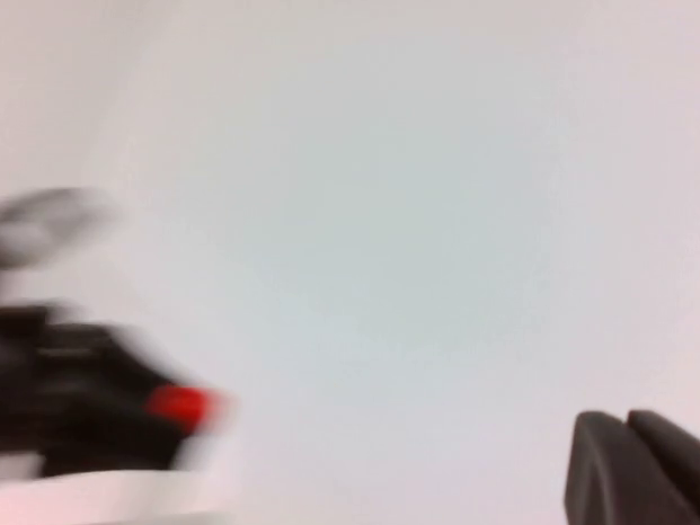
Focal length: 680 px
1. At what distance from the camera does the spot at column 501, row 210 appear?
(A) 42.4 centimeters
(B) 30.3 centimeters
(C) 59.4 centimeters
C
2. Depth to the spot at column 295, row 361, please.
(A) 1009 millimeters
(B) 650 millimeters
B
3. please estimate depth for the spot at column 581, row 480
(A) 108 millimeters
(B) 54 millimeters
A
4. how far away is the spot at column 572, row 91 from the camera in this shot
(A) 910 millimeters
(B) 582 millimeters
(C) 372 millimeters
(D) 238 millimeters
B
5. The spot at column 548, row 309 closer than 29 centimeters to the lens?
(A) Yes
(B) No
B
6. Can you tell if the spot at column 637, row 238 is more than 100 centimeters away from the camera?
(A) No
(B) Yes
A
